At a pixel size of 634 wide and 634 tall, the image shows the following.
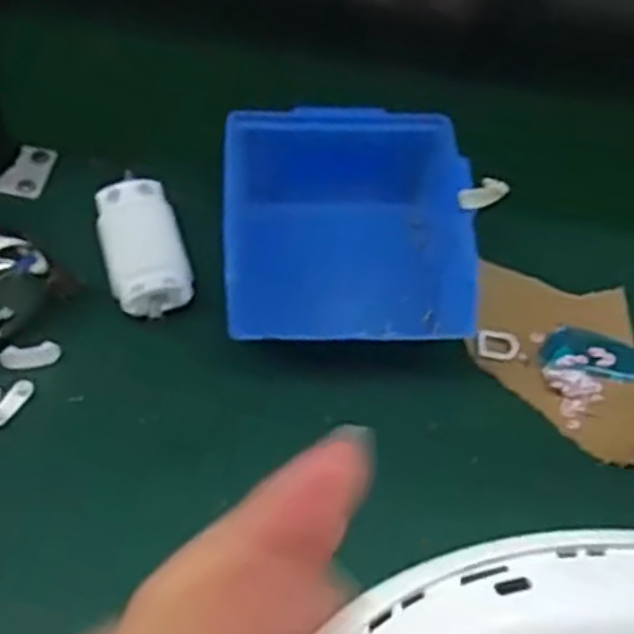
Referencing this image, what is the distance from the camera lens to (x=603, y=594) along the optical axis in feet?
0.662

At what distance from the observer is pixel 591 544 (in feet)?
0.680

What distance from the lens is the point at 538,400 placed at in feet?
1.477

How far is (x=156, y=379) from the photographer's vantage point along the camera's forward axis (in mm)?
450

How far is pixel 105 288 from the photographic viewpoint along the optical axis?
18.40 inches

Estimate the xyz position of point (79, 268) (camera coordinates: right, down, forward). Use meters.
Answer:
(-0.125, -0.025, 0.472)

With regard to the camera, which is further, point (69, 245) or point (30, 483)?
point (69, 245)

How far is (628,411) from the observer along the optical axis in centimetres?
44.9

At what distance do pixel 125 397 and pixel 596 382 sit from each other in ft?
0.792

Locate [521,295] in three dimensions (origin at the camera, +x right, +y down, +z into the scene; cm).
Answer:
(11.6, -1.2, 50.0)

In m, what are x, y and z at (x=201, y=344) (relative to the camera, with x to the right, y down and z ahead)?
(-0.059, 0.014, 0.457)

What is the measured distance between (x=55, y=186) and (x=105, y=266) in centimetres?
8.2

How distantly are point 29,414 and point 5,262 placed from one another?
0.244ft

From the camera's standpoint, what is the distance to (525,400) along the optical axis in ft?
1.480

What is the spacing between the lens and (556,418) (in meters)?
0.446

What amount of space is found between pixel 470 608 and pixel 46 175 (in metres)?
0.424

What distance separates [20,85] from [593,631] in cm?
50.5

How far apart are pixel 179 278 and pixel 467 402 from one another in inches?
6.38

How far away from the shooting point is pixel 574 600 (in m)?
0.199

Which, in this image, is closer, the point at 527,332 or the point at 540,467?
the point at 540,467
